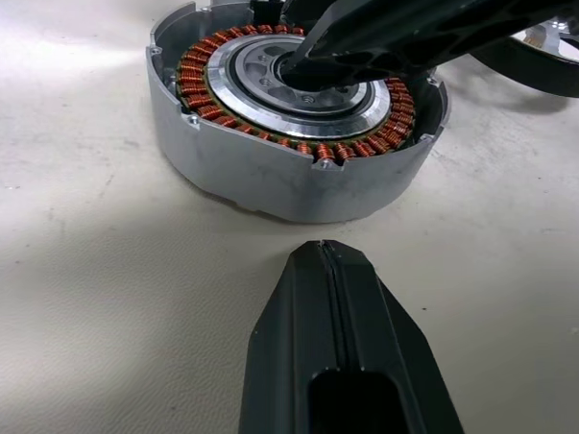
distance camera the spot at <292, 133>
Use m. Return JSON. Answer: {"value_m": 0.09}
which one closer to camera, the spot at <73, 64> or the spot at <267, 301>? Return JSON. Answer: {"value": "spot at <267, 301>"}
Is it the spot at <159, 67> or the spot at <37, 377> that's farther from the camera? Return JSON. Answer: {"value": "spot at <159, 67>"}
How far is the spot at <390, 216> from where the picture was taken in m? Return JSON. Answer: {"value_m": 0.11}
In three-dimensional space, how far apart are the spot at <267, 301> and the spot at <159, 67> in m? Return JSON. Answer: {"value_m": 0.07}
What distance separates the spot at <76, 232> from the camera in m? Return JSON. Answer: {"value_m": 0.08}
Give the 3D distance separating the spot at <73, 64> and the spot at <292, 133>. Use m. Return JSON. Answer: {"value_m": 0.08}
